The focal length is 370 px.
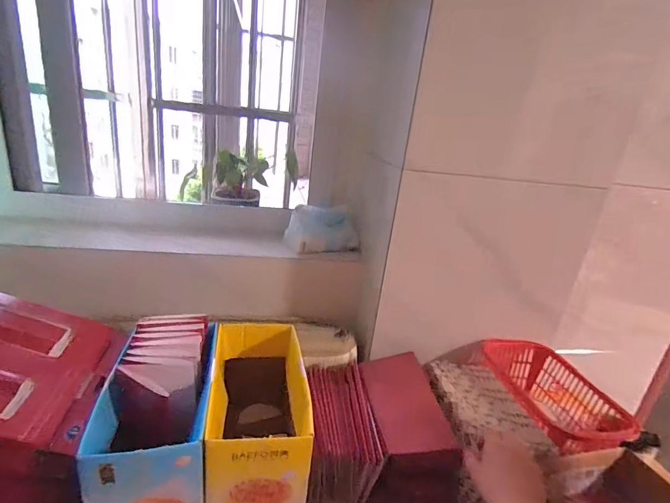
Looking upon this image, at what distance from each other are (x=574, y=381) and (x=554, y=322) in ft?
0.360

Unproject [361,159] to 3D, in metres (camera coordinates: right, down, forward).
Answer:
(0.052, -0.179, 0.731)

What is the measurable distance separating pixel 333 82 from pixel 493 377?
0.613m

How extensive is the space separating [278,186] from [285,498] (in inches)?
32.64

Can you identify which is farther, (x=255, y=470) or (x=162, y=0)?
(x=162, y=0)

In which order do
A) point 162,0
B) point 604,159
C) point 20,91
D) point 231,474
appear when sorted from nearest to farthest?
point 231,474 → point 604,159 → point 20,91 → point 162,0

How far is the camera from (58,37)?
26.42 inches

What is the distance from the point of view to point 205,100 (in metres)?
0.954

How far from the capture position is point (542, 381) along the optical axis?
70.9 cm

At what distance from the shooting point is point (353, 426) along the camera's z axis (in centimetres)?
50.6

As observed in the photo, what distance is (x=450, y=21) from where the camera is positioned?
1.962 ft

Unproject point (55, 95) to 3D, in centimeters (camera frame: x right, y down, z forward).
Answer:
(-53.2, -29.7, 70.6)

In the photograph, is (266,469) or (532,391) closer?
(266,469)

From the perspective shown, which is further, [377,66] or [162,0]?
[162,0]

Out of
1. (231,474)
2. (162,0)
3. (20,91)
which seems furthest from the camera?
(162,0)

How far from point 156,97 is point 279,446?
0.893m

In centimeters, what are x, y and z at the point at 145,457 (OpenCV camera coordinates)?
(-18.3, 19.8, 35.9)

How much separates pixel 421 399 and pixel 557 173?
43.4 cm

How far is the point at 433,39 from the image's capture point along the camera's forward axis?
604mm

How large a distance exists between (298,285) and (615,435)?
54.7 cm

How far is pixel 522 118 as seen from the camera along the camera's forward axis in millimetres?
624

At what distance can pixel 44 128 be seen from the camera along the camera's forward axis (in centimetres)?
71.4

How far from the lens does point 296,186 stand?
1072 mm
